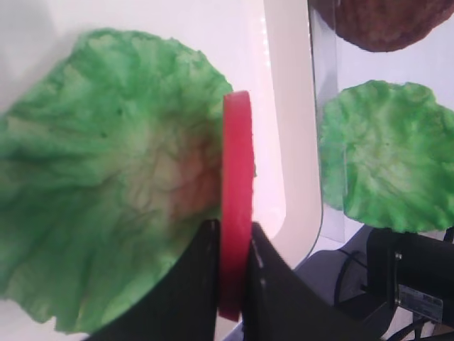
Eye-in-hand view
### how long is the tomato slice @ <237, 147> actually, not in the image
Approx. 6.6 cm.

